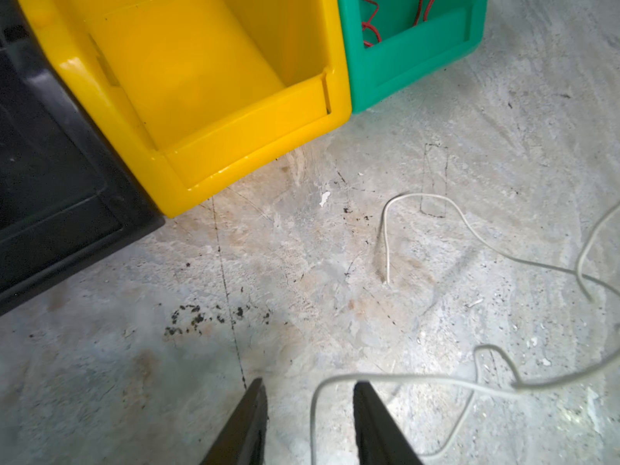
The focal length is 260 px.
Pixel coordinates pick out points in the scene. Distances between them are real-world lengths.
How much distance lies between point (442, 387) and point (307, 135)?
0.16 m

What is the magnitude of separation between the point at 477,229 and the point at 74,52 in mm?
227

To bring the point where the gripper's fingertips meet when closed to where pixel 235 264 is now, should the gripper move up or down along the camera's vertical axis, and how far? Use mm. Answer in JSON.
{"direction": "up", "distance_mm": 35}

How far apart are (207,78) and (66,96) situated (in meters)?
0.11

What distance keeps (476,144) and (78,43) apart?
9.48 inches

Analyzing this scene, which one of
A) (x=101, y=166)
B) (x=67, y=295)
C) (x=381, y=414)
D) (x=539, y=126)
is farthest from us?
(x=539, y=126)

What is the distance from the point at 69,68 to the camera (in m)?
0.09

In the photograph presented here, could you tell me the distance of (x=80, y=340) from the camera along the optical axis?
135 mm

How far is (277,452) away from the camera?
0.13 metres

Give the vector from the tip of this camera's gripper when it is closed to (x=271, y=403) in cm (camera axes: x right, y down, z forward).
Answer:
(-2.0, 3.2, 4.5)

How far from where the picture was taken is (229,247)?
0.519 ft

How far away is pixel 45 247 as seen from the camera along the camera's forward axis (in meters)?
0.11

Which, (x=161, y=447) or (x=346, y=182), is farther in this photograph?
(x=346, y=182)

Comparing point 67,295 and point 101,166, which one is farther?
point 67,295

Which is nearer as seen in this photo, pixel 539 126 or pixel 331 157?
pixel 331 157

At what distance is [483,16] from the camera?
0.18m

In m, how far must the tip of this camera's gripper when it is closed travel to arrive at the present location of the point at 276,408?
0.06

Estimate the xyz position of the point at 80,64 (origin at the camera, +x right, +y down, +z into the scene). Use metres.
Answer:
(-0.081, -0.056, 0.093)

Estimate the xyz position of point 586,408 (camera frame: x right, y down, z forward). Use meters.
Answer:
(0.169, 0.100, 0.157)

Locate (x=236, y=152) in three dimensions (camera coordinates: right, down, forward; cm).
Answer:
(-3.8, -3.8, 13.5)

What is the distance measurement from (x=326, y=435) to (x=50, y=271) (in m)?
0.15

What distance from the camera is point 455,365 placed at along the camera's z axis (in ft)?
0.51

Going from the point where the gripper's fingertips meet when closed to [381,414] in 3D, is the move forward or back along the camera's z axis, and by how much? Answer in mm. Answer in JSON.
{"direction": "back", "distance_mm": 20}

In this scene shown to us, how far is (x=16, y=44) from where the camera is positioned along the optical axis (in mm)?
90

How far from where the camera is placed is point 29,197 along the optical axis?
14.9 centimetres

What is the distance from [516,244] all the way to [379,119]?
0.13 meters

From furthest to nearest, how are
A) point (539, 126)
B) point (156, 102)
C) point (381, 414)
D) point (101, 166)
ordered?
point (539, 126), point (156, 102), point (101, 166), point (381, 414)
